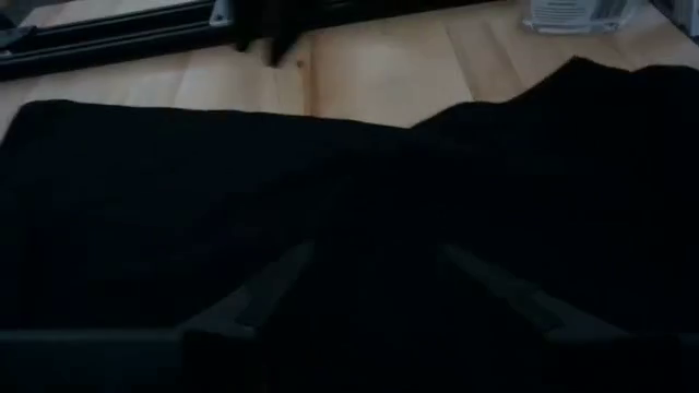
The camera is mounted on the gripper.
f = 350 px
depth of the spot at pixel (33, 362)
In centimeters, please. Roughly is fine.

3 centimeters

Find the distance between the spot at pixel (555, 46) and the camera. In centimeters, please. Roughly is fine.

32 centimeters

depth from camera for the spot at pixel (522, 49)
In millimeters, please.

327 millimeters

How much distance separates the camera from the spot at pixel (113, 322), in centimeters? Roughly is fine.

23 centimeters

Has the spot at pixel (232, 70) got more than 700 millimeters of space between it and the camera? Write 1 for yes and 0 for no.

0

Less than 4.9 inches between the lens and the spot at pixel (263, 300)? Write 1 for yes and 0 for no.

1

